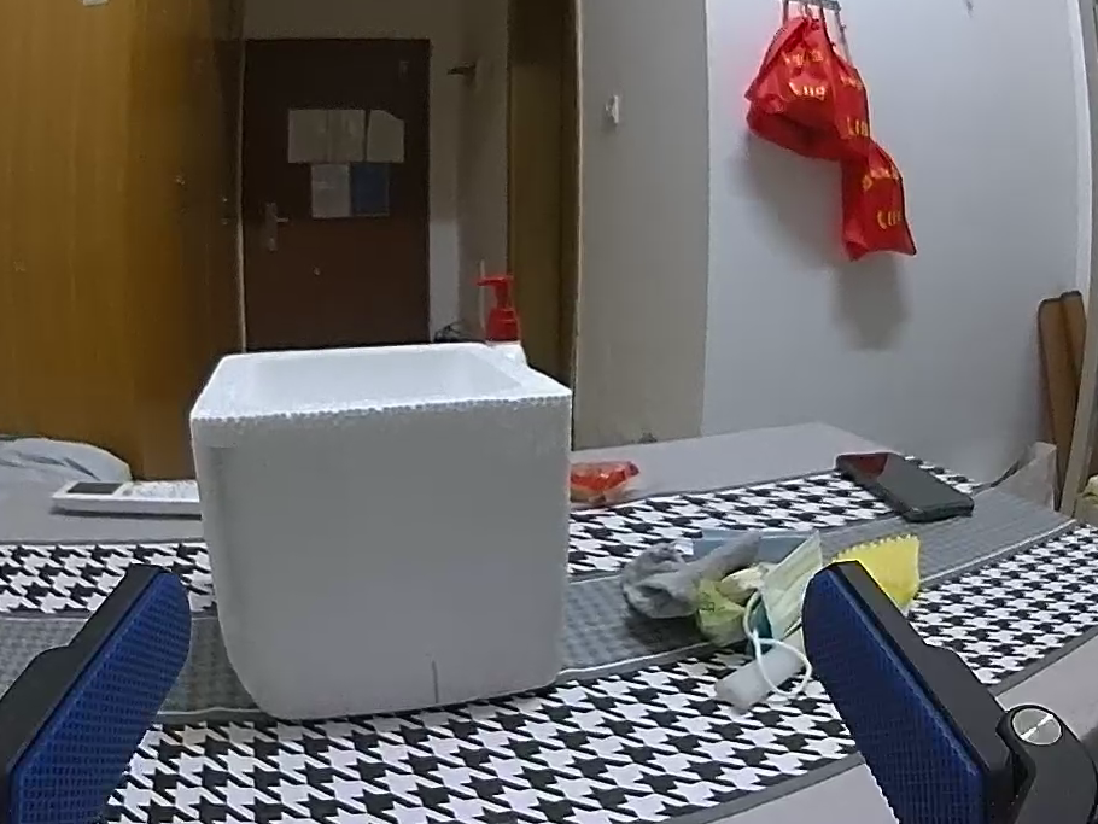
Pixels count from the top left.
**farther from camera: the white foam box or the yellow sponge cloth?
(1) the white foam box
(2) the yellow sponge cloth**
2

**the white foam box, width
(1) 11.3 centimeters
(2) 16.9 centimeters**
2

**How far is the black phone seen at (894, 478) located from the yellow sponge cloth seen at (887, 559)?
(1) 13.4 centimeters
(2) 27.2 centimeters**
2

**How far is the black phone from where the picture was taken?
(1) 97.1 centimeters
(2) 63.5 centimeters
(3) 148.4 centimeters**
2

